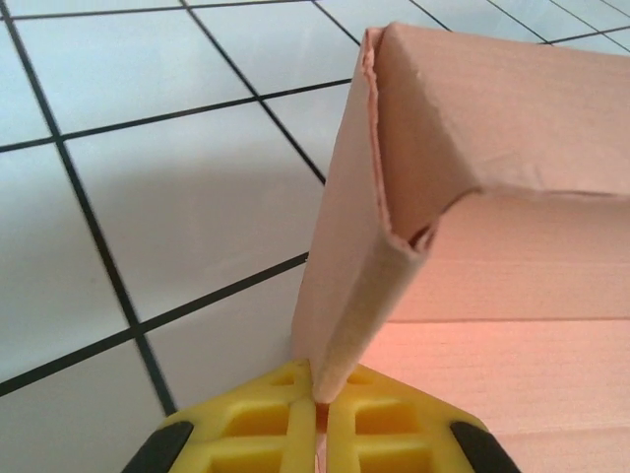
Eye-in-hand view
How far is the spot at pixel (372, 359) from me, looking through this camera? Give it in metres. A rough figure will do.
0.14 m

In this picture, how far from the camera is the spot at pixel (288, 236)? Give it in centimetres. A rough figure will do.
17 cm

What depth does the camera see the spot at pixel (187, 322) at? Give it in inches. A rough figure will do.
5 in

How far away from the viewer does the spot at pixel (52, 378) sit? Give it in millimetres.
116 mm

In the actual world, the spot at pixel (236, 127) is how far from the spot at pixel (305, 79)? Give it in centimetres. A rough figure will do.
6 cm

